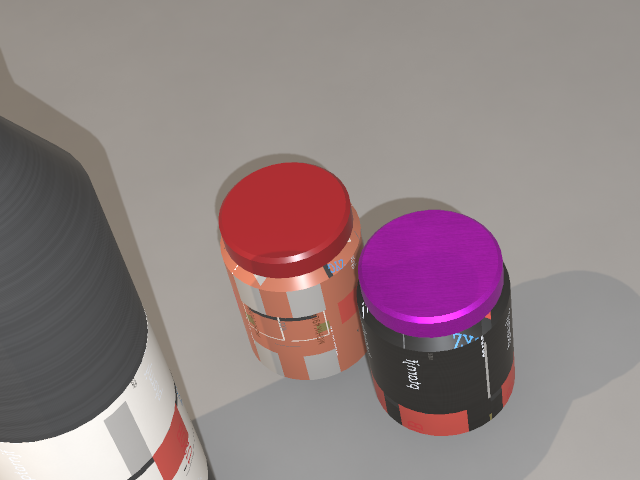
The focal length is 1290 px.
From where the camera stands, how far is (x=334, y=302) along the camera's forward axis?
2.072 feet

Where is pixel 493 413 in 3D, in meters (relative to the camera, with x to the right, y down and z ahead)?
(0.086, 0.086, 0.640)

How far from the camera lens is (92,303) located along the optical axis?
1.525 ft

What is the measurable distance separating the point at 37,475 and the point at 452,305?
193mm

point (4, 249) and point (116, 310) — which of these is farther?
point (116, 310)

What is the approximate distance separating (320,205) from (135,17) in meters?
0.330

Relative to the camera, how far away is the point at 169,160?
79.9 centimetres

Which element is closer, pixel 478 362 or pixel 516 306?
pixel 478 362

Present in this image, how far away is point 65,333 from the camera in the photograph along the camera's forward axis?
0.459 meters

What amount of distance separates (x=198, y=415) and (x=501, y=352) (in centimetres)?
16.7

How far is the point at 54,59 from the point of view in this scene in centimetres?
87.6

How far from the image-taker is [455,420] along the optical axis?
63.0 cm

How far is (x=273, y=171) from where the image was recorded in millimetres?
639

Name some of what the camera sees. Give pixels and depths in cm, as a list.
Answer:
- jar (295,268): 60.7 cm

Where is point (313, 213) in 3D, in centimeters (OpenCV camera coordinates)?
(-0.3, -1.3, 61.8)

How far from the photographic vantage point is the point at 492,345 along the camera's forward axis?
59.9 cm

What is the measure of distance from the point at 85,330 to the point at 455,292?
0.603 ft
